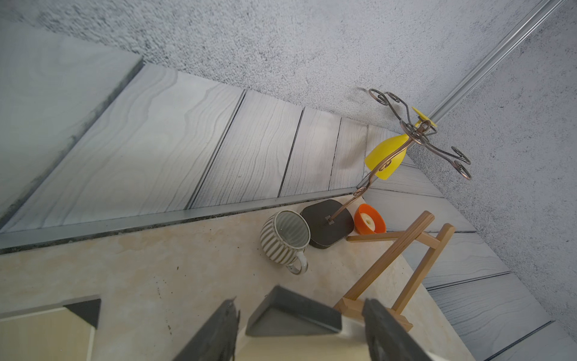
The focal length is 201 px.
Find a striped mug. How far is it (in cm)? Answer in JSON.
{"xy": [282, 240], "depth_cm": 38.1}
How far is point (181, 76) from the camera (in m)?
0.24
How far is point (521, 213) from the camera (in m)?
0.56
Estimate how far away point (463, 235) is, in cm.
64.7
